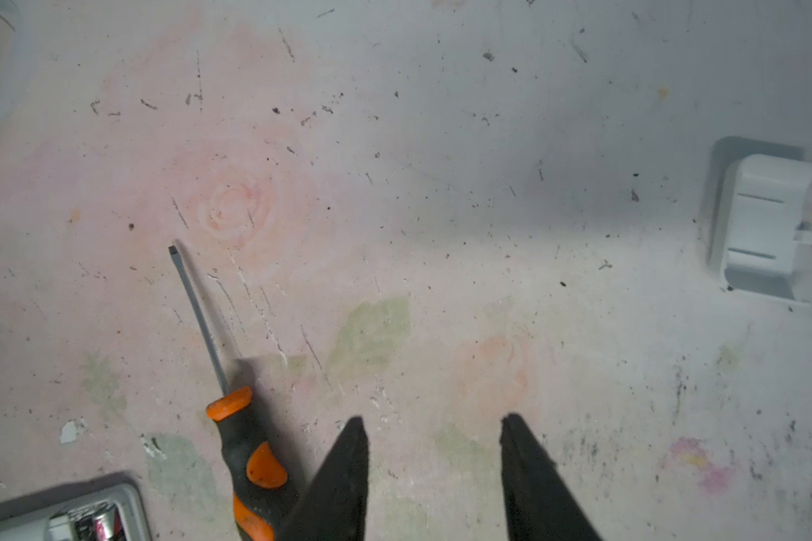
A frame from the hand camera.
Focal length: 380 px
(1) What lateral offset do the fingertips have to make up to be aligned with the thin metal screwdriver at (176, 256)? Measure in centimeters.
Solution: left: 13 centimetres
(2) Going 7 centimetres along the direction the fingers point: short of the thin metal screwdriver at (176, 256) still?
Solution: yes
